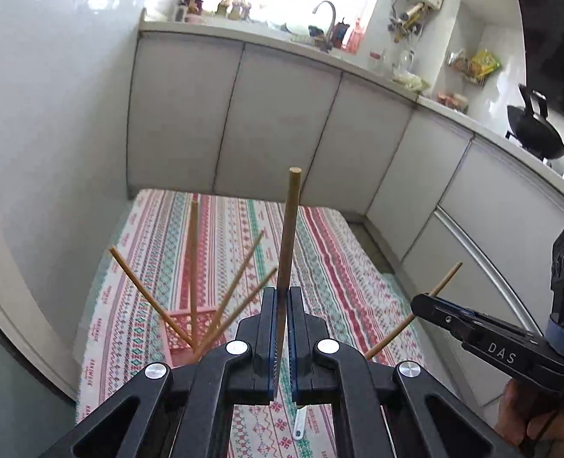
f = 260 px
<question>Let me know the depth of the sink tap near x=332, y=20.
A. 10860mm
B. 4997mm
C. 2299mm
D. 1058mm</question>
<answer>D</answer>
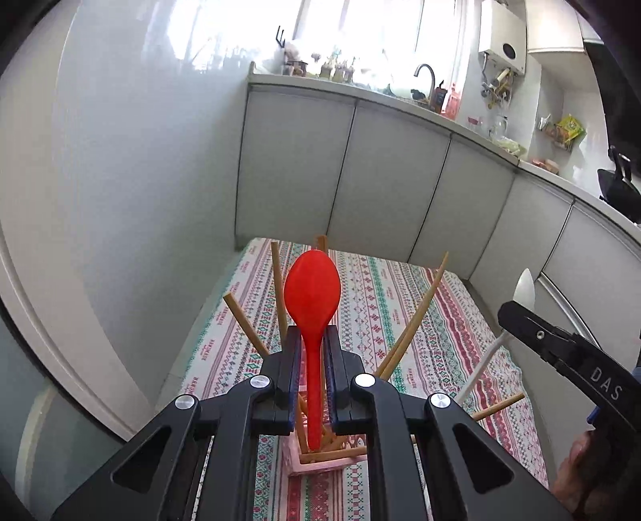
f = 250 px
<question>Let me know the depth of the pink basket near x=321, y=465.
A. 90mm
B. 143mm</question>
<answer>B</answer>
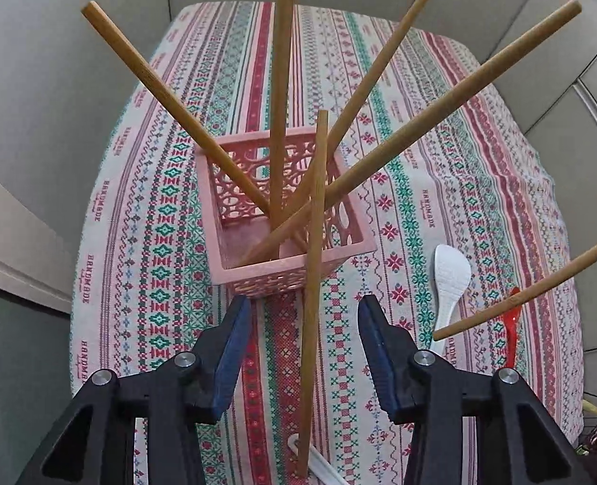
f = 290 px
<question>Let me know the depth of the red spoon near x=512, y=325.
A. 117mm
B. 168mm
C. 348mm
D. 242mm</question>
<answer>D</answer>
